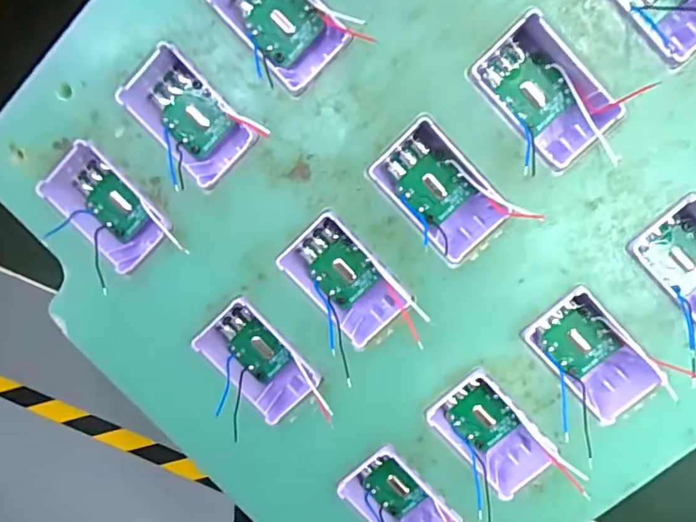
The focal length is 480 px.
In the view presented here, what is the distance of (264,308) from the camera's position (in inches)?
4.82

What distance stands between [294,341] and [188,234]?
0.04m

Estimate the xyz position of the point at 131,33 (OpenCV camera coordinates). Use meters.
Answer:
(-0.051, -0.054, 0.115)

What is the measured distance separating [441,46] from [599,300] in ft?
0.23

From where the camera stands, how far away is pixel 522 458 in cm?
13.0

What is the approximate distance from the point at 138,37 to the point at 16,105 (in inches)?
1.35

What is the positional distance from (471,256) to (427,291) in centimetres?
1.4

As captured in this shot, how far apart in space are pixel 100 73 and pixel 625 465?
0.16 metres

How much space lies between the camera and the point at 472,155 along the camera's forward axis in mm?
110

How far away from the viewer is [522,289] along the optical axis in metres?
0.12

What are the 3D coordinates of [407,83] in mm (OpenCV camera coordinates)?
(14, -41, 110)

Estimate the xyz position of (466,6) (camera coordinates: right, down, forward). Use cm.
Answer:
(2.7, -5.7, 10.6)

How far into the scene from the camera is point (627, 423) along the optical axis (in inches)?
4.58

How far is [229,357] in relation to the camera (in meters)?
0.13

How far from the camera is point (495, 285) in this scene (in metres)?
0.12

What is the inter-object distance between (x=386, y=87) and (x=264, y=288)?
0.189 ft

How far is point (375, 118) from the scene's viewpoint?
11.2 cm

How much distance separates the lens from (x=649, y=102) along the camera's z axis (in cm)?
10.4
